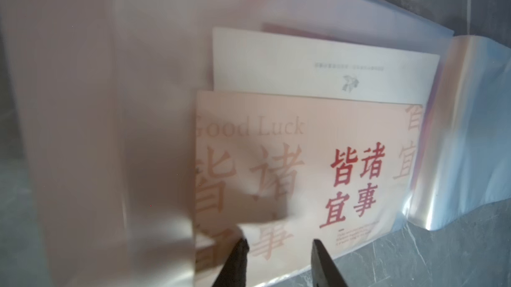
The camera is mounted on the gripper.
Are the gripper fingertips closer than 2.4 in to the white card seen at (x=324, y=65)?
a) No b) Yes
a)
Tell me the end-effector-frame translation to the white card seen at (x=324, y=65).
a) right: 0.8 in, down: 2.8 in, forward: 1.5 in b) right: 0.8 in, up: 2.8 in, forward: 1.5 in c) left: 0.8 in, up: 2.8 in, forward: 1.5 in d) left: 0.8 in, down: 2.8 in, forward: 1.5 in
b)
